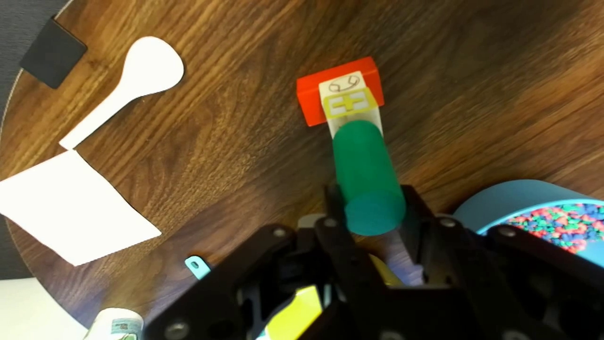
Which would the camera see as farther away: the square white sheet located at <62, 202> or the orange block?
square white sheet

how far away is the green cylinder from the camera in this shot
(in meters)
0.158

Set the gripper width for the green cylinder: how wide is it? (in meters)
0.027

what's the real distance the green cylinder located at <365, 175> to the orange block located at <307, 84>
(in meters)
0.122

